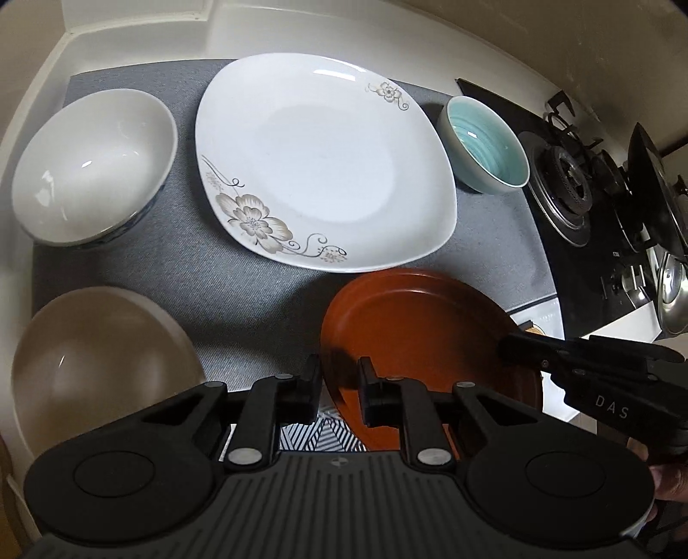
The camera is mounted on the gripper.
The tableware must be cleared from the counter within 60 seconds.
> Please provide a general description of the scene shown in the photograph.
The photograph shows a kitchen counter viewed from above, with several bowls and plates arranged on and around a grey mat. A stove with a black surface is visible on the right. Black gripper parts occupy the lower portion of the image, close to a reddish-brown plate.
> Which has more distance from the camera: point (x=363, y=53) or the white plates at (x=327, y=172)?
point (x=363, y=53)
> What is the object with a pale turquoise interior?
It is a small bowl.
> Estimate the camera's range to the white bowl at (x=95, y=166). Answer in cm.
17.4 cm
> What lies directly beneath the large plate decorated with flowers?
A grey mat.
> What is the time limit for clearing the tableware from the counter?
60 seconds.
